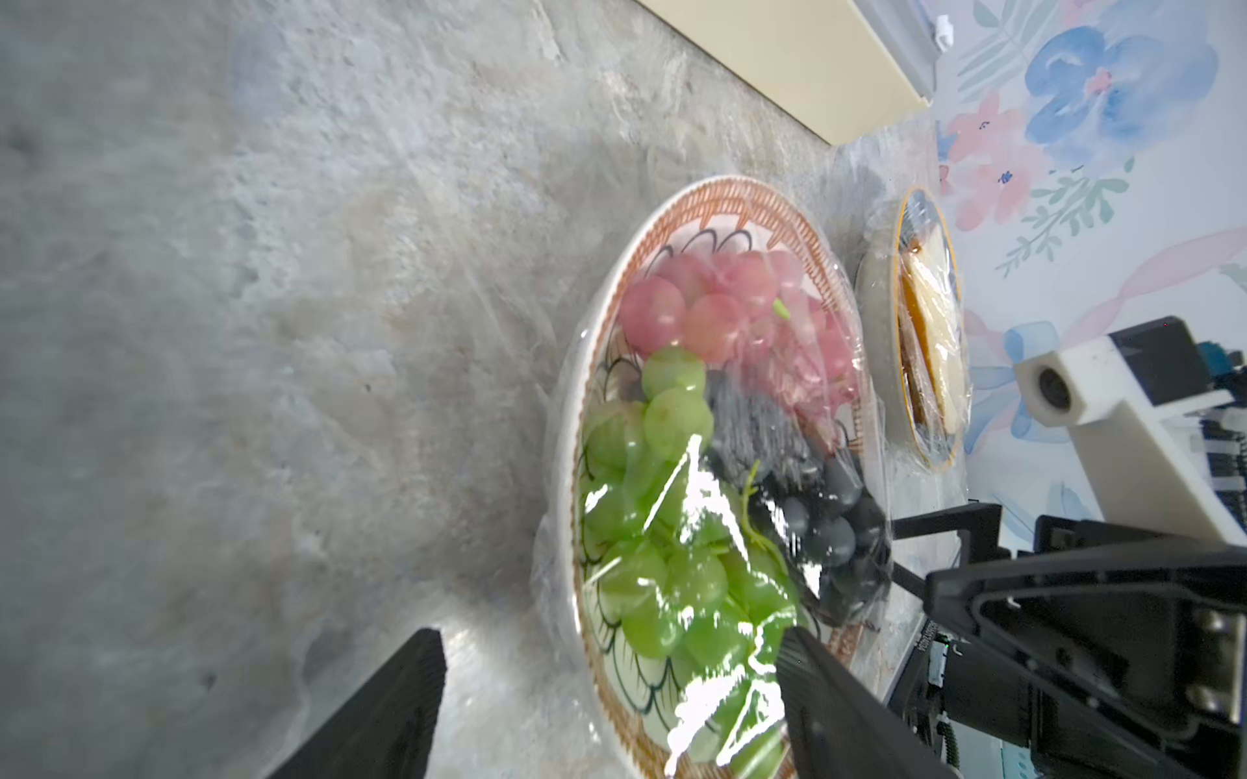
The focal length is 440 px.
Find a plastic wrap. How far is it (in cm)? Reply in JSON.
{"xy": [906, 274], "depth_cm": 28.5}
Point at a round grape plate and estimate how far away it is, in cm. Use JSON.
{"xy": [729, 215], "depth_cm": 15.3}
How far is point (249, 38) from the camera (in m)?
0.092
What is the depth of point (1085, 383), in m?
0.181
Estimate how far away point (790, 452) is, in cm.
14.8
